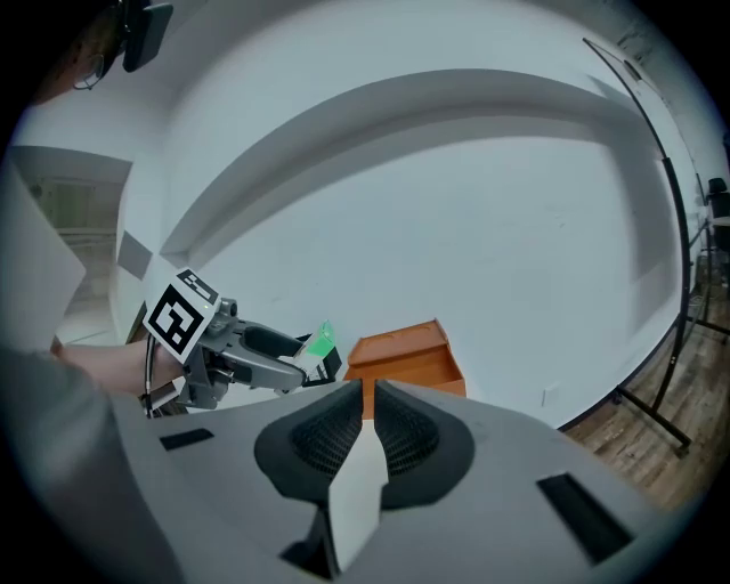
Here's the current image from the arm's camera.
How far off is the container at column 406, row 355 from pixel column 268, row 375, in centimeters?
30.7
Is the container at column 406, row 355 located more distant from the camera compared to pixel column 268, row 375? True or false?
true
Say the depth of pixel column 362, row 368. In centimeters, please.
41.2
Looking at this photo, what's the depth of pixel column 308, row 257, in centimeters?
56.0
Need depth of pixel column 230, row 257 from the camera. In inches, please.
24.8
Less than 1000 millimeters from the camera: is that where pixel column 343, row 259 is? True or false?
true
